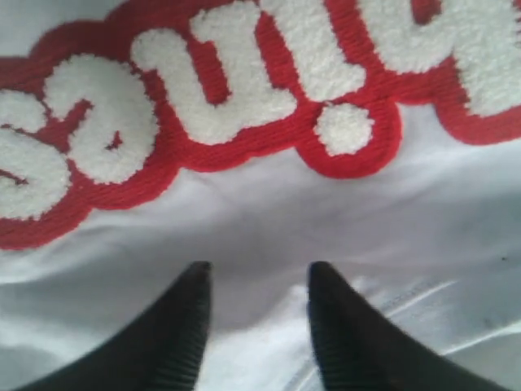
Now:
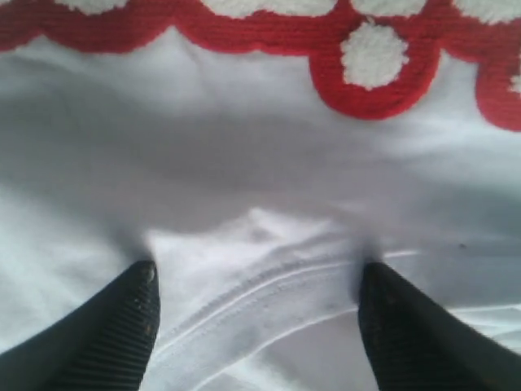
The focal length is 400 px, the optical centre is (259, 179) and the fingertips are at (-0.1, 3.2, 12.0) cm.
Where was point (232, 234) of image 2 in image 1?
[284, 314]
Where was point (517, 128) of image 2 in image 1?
[493, 141]
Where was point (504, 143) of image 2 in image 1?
[491, 155]
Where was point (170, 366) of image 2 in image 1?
out of view
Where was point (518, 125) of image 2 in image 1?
[492, 138]
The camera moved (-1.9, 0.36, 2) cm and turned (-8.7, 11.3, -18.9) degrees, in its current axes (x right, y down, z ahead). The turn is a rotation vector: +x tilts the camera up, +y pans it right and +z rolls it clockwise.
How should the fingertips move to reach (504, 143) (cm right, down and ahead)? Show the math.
In image 1: (491, 155)
Lens distortion: small
With the camera's turn undone = (491, 155) rotated by (8.7, -11.3, 18.9) degrees = (403, 158)
Shift in x = 403 - 504 = -101 px
Pixels from centre = 403 - 259 = 144 px
Depth = (focal length · move right - pixels from centre · move ahead) / shift = (400 · (-1.9) - 144 · 2) / (-101) = (-760 - 288) / (-101) = -1048 / (-101) = 10.4 cm
Right of the camera = (x - centre x) · depth / focal length = (504 - 259) · 10.4 / 400 = 6.4 cm
Down from the camera = (y - centre y) · depth / focal length = (143 - 179) · 10.4 / 400 = -0.9 cm
Offset = (right, down, depth) - fingertips = (6.4, -0.9, 10.4) - (-0.1, 3.2, 12.0) = (6.5, -4.1, -1.6) cm
Between the fingers? no
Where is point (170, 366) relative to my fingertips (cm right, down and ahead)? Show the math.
In image 1: out of view, so can't triangulate
Estimated depth ≈ 13.1 cm
Right of the camera = (x - centre x) · depth / focal length = (170 - 259) · 13.1 / 400 = -2.9 cm
Down from the camera = (y - centre y) · depth / focal length = (366 - 179) · 13.1 / 400 = 6.1 cm
Offset = (right, down, depth) - fingertips = (-2.9, 6.1, 13.1) - (-0.1, 3.2, 12.0) = (-2.8, 2.9, 1.1) cm
Between the fingers? no
